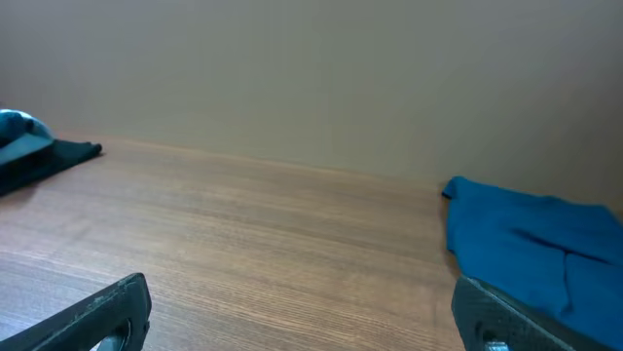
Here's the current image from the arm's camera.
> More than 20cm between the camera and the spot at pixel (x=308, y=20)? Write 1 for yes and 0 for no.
1
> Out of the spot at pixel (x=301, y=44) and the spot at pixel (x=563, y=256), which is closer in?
spot at pixel (x=563, y=256)
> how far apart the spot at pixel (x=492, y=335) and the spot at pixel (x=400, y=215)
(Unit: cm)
42.6
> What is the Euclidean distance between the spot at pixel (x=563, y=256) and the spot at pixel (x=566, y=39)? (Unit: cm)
31.3
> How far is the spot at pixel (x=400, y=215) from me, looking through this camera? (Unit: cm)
49.3
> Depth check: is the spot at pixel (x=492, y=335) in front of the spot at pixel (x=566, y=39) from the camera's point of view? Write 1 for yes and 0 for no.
1
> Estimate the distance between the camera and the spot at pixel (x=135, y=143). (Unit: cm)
70.3
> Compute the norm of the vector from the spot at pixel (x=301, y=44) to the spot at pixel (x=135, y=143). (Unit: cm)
43.5
